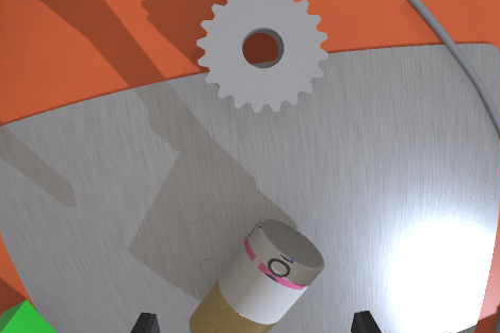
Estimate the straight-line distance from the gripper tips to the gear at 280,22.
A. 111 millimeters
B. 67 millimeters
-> A.
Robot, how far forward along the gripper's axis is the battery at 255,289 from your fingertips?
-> 6 millimeters
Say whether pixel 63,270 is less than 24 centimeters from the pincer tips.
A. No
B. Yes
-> B.
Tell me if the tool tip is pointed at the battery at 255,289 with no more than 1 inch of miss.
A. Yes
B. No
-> A.
